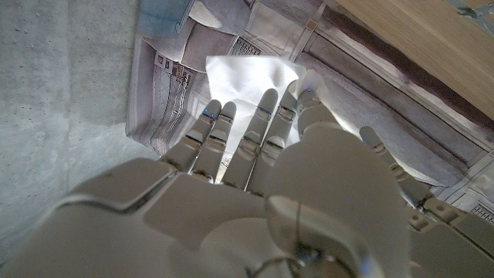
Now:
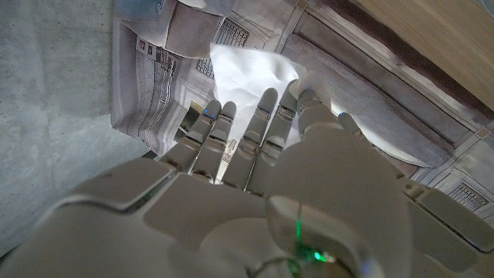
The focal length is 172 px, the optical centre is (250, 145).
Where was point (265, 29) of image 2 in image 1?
[276, 48]
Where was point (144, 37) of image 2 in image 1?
[163, 53]
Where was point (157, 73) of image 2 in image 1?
[172, 86]
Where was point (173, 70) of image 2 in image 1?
[187, 83]
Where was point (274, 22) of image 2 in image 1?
[284, 41]
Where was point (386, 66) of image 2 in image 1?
[394, 83]
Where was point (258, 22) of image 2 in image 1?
[269, 41]
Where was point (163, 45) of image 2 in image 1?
[179, 60]
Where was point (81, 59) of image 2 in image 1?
[104, 71]
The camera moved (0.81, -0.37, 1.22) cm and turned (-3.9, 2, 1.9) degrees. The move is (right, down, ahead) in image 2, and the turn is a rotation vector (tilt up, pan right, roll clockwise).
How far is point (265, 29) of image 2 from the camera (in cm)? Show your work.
Same point in image 1: (276, 48)
Lens distortion: small, but non-square pixels can throw off triangulation
Depth by eye ≈ 50.5 cm
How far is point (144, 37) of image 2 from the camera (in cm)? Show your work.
Same point in image 1: (163, 53)
Lens distortion: small, but non-square pixels can throw off triangulation
Depth by eye ≈ 61.5 cm
